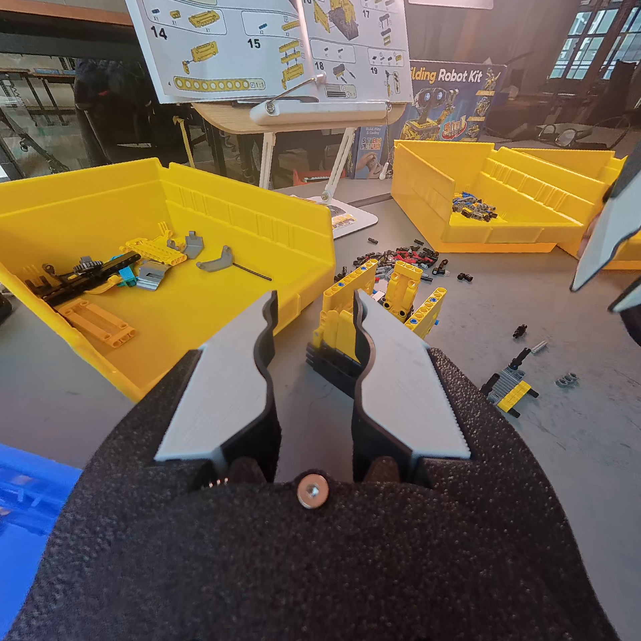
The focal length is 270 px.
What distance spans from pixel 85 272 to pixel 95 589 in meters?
0.366

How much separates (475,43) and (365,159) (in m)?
0.316

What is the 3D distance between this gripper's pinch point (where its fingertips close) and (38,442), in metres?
0.219

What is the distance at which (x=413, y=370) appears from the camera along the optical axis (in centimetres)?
8.6

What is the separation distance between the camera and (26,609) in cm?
4.2

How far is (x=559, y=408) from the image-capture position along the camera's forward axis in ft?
0.724

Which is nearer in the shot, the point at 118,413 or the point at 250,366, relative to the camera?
the point at 250,366

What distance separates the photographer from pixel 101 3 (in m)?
1.623

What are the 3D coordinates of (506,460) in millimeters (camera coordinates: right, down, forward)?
(42, 32, 61)

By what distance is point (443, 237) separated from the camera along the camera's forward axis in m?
0.377

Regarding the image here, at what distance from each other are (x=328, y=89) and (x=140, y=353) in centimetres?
37.3

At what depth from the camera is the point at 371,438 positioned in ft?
0.236

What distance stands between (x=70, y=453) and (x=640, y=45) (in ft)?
20.262

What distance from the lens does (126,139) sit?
1.874m

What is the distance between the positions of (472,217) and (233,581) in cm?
60.3

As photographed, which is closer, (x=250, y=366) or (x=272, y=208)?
(x=250, y=366)

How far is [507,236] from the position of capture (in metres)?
0.380

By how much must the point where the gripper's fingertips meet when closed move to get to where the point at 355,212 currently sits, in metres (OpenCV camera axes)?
(0.066, -0.189, 0.355)

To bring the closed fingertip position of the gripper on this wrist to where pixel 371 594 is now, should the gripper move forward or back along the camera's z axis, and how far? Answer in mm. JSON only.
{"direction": "back", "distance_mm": 113}

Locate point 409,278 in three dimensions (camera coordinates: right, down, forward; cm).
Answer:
(7.5, -3.5, 22.8)

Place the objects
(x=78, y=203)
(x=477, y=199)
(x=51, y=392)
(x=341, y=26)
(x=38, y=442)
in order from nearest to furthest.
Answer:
1. (x=38, y=442)
2. (x=51, y=392)
3. (x=78, y=203)
4. (x=341, y=26)
5. (x=477, y=199)

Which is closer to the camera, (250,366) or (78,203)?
(250,366)

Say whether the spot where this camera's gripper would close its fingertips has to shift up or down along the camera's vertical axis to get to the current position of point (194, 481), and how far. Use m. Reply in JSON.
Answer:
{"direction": "down", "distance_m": 0.049}

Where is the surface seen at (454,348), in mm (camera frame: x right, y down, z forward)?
(132, 28, 266)

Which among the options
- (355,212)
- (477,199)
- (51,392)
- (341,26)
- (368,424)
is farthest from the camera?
(477,199)

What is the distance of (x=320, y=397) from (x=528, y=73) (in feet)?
3.469

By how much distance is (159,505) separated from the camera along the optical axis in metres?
0.053
